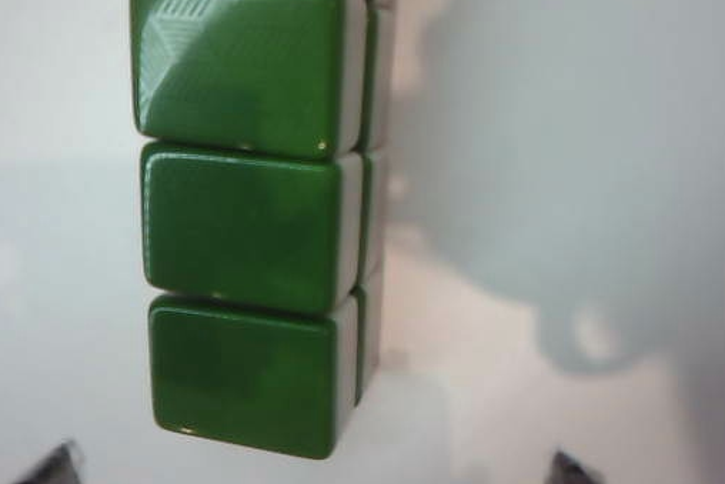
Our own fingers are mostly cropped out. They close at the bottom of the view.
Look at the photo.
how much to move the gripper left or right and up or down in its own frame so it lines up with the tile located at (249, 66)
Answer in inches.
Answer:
The gripper should go 0.6 inches to the left and 1.7 inches up.
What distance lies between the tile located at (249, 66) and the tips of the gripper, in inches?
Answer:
Looks like 2.9 inches.
